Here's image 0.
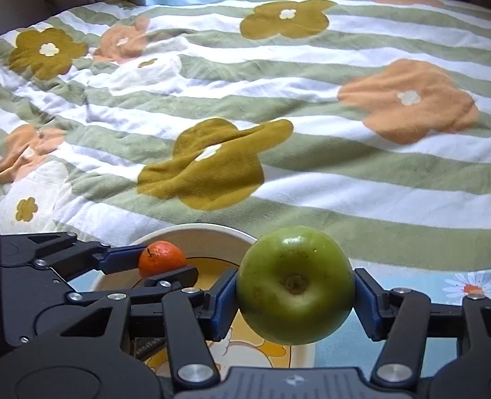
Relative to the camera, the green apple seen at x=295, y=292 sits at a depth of 112 mm.
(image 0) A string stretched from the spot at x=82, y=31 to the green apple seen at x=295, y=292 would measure 1385 mm.
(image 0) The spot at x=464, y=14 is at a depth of 751 mm.
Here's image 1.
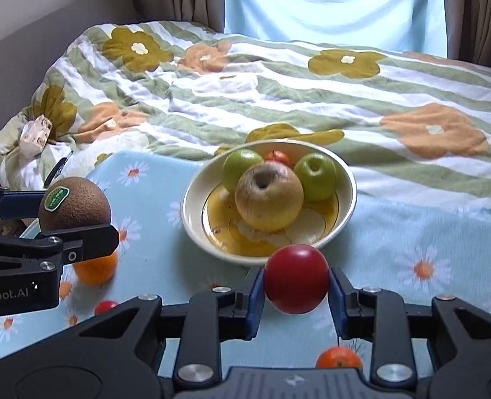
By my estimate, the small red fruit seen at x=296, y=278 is 129 mm from the camera.
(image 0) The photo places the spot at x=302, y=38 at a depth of 778 mm.
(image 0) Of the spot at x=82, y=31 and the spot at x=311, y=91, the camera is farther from the spot at x=82, y=31.
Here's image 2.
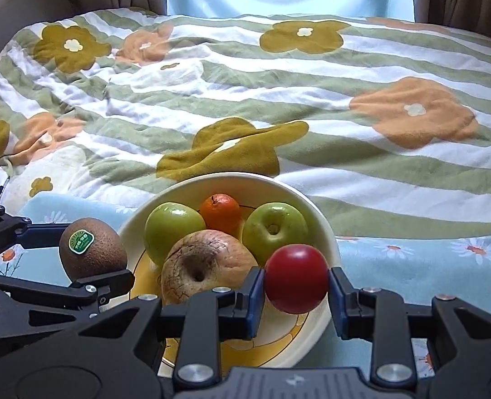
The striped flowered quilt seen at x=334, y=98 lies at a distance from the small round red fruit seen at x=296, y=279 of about 674 mm.
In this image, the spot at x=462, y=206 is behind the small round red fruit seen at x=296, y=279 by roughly 339 mm.
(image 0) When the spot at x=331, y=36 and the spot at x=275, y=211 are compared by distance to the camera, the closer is the spot at x=275, y=211.
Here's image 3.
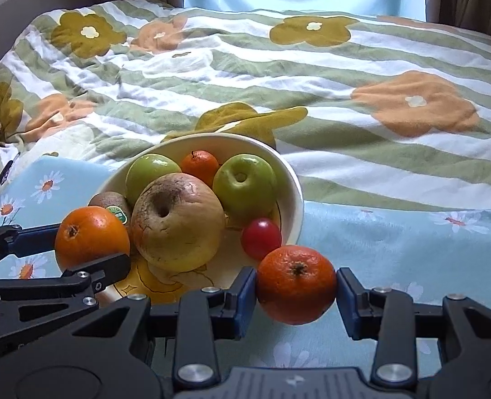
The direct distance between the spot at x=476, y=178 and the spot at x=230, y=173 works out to 455 mm.
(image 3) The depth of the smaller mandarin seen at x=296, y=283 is 125 mm.
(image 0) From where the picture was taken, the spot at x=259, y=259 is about 118 mm away.
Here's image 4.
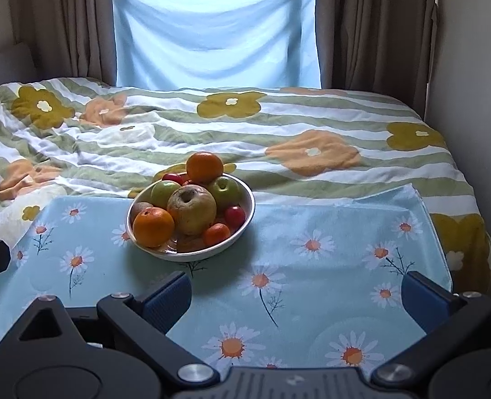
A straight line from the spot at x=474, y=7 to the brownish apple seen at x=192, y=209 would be 1183 mm long.
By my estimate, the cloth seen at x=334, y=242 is 465 mm from the camera.
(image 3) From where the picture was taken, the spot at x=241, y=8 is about 1409 mm away.
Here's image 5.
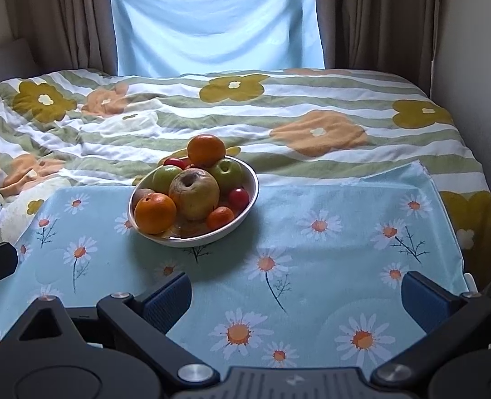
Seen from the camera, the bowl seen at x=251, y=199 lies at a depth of 478 mm.
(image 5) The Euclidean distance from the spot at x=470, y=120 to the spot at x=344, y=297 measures 1047 mm.
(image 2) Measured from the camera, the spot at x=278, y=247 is 240 mm away.
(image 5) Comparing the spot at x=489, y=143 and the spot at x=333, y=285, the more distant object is the spot at x=489, y=143.
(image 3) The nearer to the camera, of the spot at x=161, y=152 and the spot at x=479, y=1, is the spot at x=161, y=152.
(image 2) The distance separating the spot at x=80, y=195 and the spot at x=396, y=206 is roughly 616 mm.
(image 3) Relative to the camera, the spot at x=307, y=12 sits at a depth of 1062 mm.
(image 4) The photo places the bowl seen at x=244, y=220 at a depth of 488 mm.
